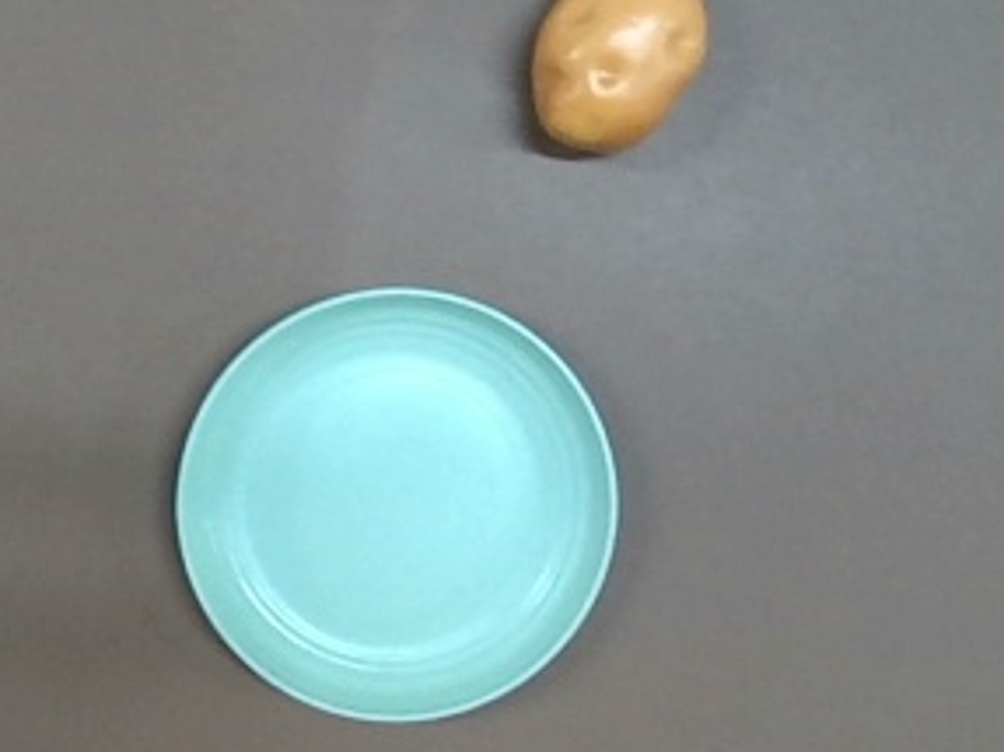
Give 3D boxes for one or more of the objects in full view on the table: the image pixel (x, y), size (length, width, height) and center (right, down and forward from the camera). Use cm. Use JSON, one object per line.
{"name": "turquoise plate", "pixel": [397, 505], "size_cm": [19.3, 19.1, 2.1], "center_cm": [-4.9, 6.0, 61.8]}

